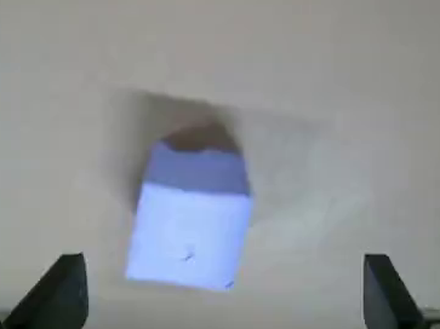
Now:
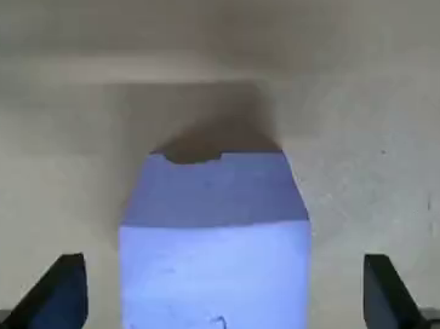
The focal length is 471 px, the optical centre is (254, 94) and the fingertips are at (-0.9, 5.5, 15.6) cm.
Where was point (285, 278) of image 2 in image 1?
[230, 230]
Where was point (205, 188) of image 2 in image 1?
[192, 170]
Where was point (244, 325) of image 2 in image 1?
[202, 253]
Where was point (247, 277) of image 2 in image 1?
[209, 227]
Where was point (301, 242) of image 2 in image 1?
[245, 210]
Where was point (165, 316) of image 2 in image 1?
[158, 244]
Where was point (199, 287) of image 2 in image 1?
[181, 229]
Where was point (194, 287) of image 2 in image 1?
[178, 229]
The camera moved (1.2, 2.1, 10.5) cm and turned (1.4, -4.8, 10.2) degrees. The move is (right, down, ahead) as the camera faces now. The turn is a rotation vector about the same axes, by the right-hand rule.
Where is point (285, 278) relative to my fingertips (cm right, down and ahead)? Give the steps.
Same point in image 1: (230, 230)
Lens distortion: small
Without the rotation = (230, 230) rotated by (-1.4, 4.8, -10.2) degrees = (295, 241)
Disparity in y = 241 − 278 = -37 px
Pixels from centre = 241 − 94 = 147 px
Depth = (focal length × move down − pixels from centre × move ahead) ÷ disparity = (471 × 2.1 − 147 × 10.5) ÷ (-37) = (989.1 − 1543.5) ÷ (-37) = -554.4 ÷ (-37) = 15.0 cm
Right of the camera = (x − centre x) × depth ÷ focal length = (285 − 254) × 15.0 ÷ 471 = 1.0 cm
Down from the camera = (y − centre y) × depth ÷ focal length = (278 − 94) × 15.0 ÷ 471 = 5.9 cm
Offset = (right, down, depth) − fingertips = (1.0, 5.9, 15.0) − (-0.9, 5.5, 15.6) = (1.9, 0.4, -0.6) cm
Between the fingers? yes
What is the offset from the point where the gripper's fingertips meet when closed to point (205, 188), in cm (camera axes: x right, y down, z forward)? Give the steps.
Same point in image 1: (192, 170)
Lens distortion: small
Without the rotation = (192, 170) rotated by (-1.4, 4.8, -10.2) degrees = (247, 188)
Disparity in x = 247 − 205 = 42 px
Pixels from centre = 247 − 254 = -7 px
Depth = (focal length × move right − pixels from centre × move ahead) ÷ disparity = (471 × 1.2 − (-7) × 10.5) ÷ 42 = (565.2 − (-73.5)) ÷ 42 = 638.7 ÷ 42 = 15.2 cm
Right of the camera = (x − centre x) × depth ÷ focal length = (205 − 254) × 15.2 ÷ 471 = -1.6 cm
Down from the camera = (y − centre y) × depth ÷ focal length = (188 − 94) × 15.2 ÷ 471 = 3.0 cm
Offset = (right, down, depth) − fingertips = (-1.6, 3.0, 15.2) − (-0.9, 5.5, 15.6) = (-0.7, -2.5, -0.4) cm
Between the fingers? no
